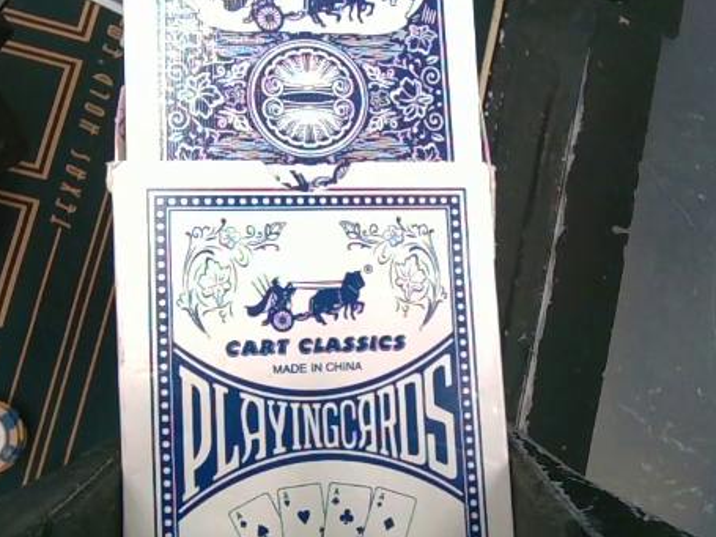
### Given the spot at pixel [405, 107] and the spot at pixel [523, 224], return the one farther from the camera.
the spot at pixel [523, 224]

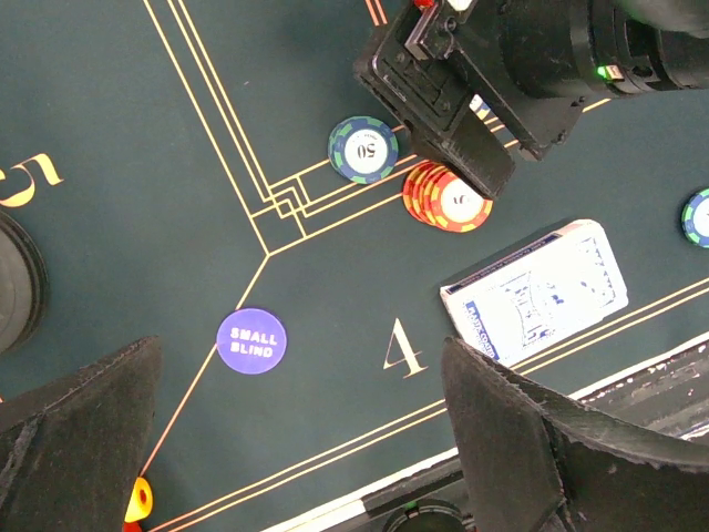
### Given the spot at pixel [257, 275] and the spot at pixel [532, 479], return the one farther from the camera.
the spot at pixel [257, 275]

